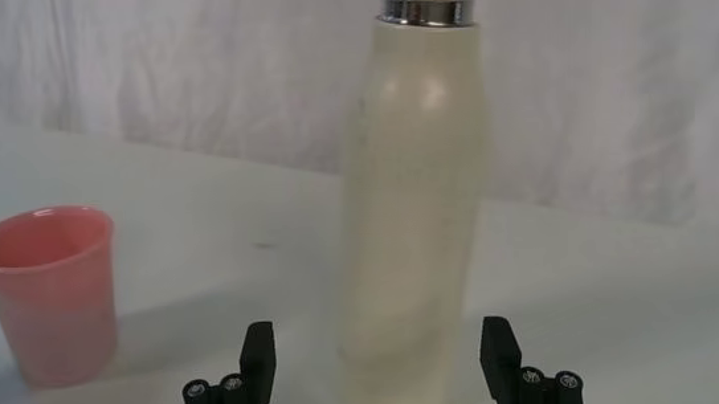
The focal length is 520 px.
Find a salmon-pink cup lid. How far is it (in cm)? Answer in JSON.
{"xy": [47, 294], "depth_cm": 26.0}
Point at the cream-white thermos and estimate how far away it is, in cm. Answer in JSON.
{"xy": [413, 224], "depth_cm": 22.4}
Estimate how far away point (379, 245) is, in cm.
22.8
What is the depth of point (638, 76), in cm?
51.1
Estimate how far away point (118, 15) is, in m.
0.664
